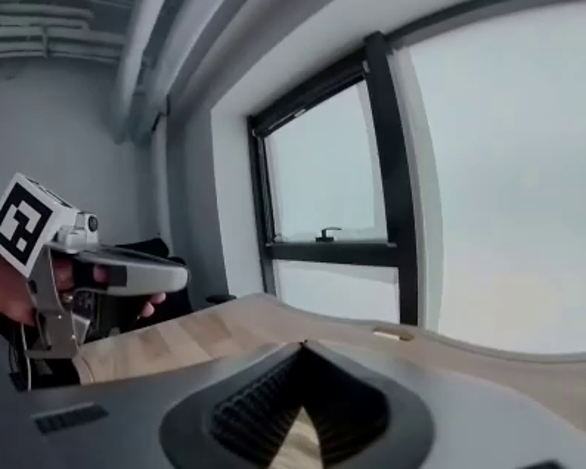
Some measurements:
- please estimate depth for the point at <362, 345>
(Unit: centimetres)
- 50.4 cm
- Could you estimate how far the point at <290, 139> is from the camera (centimetres)?
- 123.5 cm
- Estimate the distance that separates the point at <269, 33> and the point at <256, 257>. (Unit: centimetres)
- 120.6 cm
- Can you see whether the point at <307, 317> or the point at <256, 257> is farther from the camera?
- the point at <256, 257>
- Would the point at <269, 33> be farther from the viewpoint than the point at <126, 158>? Reply YES or NO.
- NO
